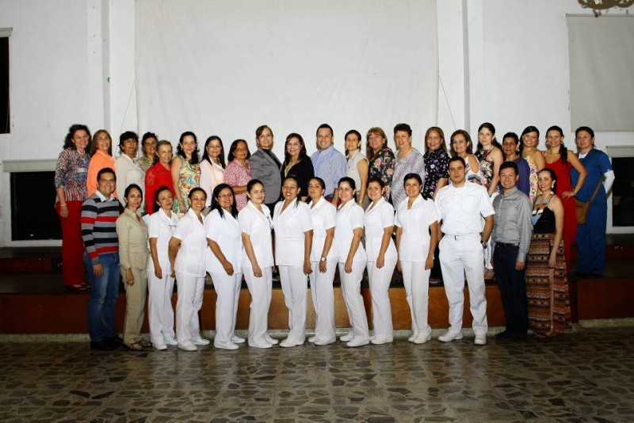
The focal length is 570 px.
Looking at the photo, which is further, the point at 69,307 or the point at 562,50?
the point at 562,50

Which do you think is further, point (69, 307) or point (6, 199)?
point (6, 199)

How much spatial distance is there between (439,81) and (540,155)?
9.55 ft

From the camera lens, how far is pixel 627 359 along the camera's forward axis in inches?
167

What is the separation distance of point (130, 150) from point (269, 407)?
10.6ft

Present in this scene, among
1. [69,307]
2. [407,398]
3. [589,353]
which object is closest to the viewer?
[407,398]

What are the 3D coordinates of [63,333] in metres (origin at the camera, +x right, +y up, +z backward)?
(-2.32, -1.12, -5.25)

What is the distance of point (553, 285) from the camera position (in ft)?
16.0

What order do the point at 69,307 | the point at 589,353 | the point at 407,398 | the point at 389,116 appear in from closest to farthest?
the point at 407,398, the point at 589,353, the point at 69,307, the point at 389,116

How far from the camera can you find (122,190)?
5.61 meters

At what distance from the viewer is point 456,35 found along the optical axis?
8.03 m

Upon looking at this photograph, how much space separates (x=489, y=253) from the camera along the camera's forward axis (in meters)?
5.31

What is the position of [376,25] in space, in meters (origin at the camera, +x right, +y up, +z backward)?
(0.80, 2.51, -7.73)

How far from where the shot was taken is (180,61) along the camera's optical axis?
7734 mm

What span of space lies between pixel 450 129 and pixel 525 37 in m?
1.64

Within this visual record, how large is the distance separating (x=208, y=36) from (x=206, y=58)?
0.30 m

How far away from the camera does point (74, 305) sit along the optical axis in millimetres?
5238

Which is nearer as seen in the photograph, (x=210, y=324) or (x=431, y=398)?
(x=431, y=398)

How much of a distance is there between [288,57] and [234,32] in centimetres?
81

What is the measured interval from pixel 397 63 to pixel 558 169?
302 centimetres

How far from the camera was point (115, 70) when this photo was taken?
806cm

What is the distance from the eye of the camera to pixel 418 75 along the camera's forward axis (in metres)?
7.71

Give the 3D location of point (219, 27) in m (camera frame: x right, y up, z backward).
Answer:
(-1.32, 2.50, -7.77)
